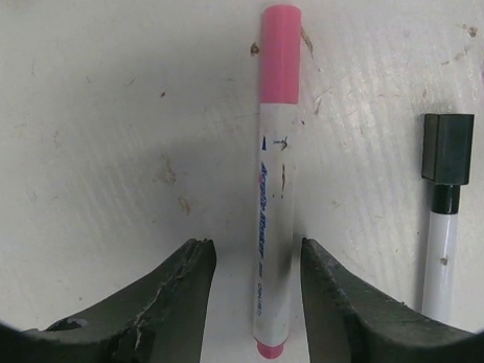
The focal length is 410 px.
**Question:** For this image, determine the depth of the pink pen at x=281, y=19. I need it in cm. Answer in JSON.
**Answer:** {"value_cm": 13.4}

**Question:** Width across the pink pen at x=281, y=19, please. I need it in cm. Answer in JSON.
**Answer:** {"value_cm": 1.2}

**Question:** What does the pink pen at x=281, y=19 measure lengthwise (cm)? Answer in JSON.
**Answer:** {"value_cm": 12.6}

